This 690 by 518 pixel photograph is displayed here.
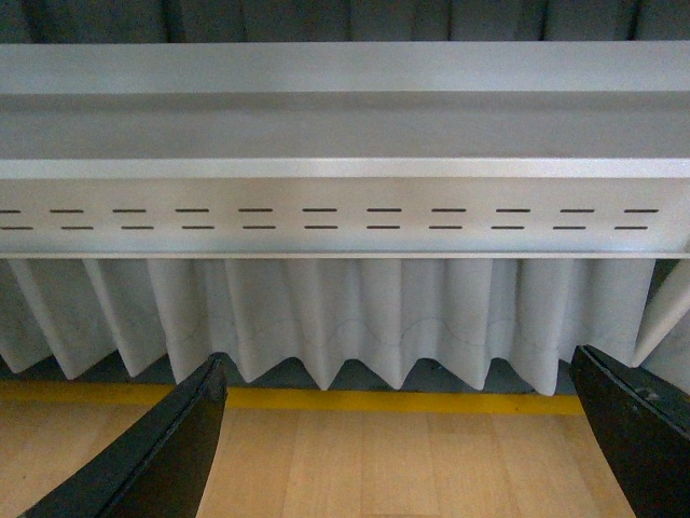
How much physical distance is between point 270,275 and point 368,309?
0.618 feet

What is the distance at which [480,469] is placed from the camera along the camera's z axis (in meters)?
0.71

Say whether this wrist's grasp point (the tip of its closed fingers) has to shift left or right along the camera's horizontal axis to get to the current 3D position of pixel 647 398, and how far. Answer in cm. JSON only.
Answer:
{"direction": "right", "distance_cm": 4.6}

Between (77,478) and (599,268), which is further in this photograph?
(599,268)

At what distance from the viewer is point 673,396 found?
76 millimetres

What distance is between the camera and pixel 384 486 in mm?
692

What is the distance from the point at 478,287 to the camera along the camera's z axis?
2.380ft

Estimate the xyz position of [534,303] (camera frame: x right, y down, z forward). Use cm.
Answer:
(32.5, 6.8, 73.7)

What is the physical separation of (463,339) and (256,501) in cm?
44.3

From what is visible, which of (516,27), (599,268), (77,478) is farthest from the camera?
(599,268)

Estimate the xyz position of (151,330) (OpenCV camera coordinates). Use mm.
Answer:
(-366, 125, 806)

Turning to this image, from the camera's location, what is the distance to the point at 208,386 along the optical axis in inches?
3.56

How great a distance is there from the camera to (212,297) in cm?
80.4

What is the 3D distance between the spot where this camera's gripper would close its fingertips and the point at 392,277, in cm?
63.7

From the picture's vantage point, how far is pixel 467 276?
727 mm

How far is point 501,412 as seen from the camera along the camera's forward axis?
75.0 centimetres

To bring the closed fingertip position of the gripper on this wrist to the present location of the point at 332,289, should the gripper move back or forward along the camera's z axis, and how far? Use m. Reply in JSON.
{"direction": "forward", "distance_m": 0.679}

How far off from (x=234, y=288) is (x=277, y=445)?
0.924ft

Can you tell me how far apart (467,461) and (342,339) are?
29.8cm

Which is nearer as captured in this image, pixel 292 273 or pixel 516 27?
pixel 516 27

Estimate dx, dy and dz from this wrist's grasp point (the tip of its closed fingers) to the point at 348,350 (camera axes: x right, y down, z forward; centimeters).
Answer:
(-0.2, 13.5, 69.0)

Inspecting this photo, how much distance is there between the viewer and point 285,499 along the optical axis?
2.170ft

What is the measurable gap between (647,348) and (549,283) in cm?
20.2

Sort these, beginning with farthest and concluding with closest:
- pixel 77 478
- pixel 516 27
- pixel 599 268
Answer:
pixel 599 268, pixel 516 27, pixel 77 478

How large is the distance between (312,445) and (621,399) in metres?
0.73

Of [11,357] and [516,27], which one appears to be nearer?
[516,27]

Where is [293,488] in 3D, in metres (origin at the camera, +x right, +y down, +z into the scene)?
(-0.081, 0.353, 0.673)
